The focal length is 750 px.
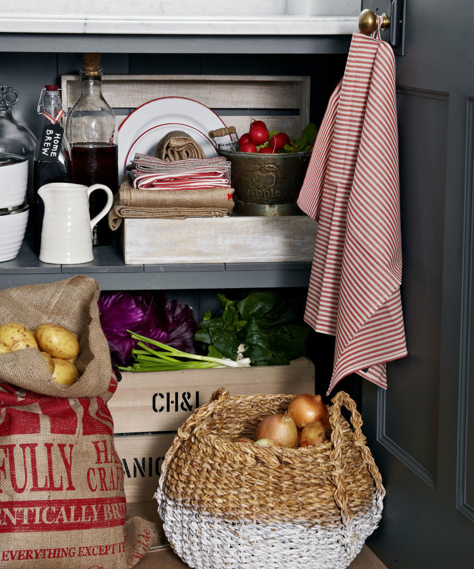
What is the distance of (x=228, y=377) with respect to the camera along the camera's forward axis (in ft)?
5.99

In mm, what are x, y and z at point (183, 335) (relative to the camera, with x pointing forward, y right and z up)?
(1970, -140, -135)

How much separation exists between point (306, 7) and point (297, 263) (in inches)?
26.0

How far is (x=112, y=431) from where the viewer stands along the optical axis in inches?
63.0

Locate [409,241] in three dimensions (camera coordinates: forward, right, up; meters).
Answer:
(1.45, 0.34, 0.08)

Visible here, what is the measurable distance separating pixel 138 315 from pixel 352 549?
0.79 metres

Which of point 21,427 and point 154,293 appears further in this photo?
point 154,293

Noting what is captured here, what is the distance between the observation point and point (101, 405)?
1.58 meters

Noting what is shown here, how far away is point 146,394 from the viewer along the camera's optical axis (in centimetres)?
179

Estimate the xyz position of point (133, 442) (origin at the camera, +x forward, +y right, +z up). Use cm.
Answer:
(180, -25, -38)

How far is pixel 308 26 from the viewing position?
1.60 meters

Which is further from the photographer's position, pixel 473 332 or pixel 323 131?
pixel 323 131

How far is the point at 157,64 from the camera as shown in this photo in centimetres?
207

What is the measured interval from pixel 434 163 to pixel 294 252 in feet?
1.57

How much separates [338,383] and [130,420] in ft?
1.84

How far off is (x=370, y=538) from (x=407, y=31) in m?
1.09

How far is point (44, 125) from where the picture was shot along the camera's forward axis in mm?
1737

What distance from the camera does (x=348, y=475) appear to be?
151cm

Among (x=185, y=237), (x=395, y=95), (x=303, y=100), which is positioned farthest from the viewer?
(x=303, y=100)

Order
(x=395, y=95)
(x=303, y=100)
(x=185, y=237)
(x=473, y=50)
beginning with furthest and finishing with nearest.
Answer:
1. (x=303, y=100)
2. (x=185, y=237)
3. (x=395, y=95)
4. (x=473, y=50)

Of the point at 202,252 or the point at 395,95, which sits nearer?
the point at 395,95

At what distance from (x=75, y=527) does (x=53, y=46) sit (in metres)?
0.99

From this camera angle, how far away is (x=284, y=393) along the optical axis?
1.86m
